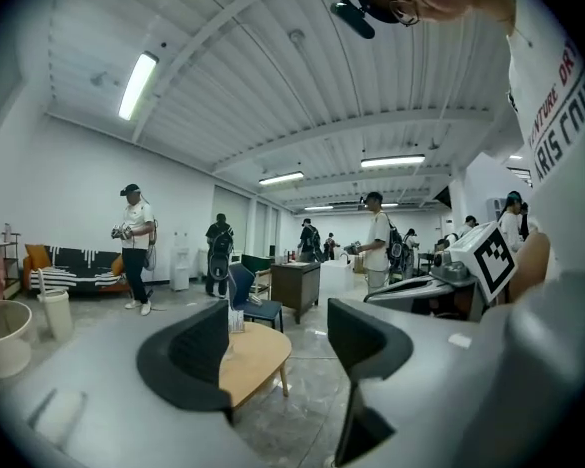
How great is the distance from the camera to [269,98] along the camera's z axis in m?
1.537

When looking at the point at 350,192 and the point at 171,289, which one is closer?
the point at 171,289

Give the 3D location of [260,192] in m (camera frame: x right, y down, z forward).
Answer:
(-1.036, -1.353, 4.723)

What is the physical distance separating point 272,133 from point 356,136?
56.65 inches

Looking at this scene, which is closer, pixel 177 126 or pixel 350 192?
pixel 177 126

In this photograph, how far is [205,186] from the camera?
3366 mm

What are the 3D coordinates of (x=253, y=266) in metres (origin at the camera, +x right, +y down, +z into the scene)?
(-1.037, 0.876, 3.912)

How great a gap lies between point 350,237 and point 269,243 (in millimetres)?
2669

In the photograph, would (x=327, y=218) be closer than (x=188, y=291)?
No

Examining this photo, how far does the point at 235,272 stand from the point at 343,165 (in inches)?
125.95

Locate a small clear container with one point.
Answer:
(234, 319)

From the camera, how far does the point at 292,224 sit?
504.5cm

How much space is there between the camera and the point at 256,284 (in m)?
1.746

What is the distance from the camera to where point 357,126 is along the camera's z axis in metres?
1.750

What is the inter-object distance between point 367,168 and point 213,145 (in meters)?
3.464

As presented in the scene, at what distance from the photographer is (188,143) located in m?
2.321

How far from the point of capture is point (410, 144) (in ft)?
6.961

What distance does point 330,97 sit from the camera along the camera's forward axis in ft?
4.889
